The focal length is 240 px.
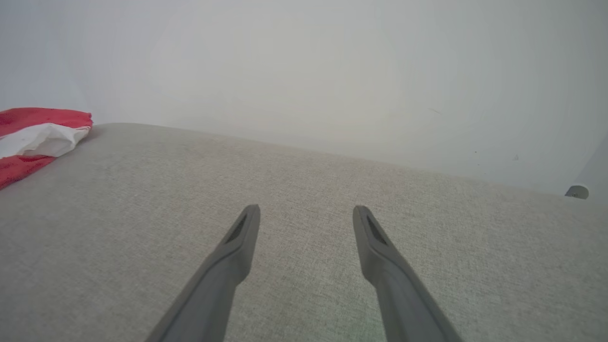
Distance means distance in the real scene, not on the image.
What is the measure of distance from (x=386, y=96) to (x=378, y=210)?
29.6cm

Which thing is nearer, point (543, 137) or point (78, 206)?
point (78, 206)

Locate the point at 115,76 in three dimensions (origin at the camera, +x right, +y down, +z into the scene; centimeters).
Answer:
(-52.9, -26.6, 64.7)

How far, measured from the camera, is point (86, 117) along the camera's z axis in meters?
0.396

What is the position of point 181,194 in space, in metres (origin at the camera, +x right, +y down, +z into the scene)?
(-0.118, 0.023, 0.227)

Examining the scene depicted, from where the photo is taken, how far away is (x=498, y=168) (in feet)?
1.378

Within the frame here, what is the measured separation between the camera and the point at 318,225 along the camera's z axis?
188 millimetres

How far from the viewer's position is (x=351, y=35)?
39.8 centimetres

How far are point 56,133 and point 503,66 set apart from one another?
64.9 centimetres

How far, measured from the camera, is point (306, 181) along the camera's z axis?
0.246 m

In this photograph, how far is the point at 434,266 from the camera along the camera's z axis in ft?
0.509

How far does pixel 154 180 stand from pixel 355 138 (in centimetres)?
36.7

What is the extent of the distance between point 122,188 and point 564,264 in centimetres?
37.8

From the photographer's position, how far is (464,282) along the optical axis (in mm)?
144

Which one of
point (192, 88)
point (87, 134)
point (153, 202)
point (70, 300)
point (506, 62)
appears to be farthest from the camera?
point (192, 88)

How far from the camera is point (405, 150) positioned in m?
0.467

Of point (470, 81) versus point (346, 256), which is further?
point (470, 81)

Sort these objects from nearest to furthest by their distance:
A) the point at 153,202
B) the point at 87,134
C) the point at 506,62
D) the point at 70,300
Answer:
1. the point at 70,300
2. the point at 153,202
3. the point at 506,62
4. the point at 87,134

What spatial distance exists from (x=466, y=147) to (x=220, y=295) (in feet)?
1.581

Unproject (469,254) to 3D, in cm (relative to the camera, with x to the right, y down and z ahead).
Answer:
(11.5, 5.8, 16.3)

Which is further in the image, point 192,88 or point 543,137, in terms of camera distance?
point 192,88

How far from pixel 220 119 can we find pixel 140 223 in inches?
17.41

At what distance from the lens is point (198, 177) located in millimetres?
254
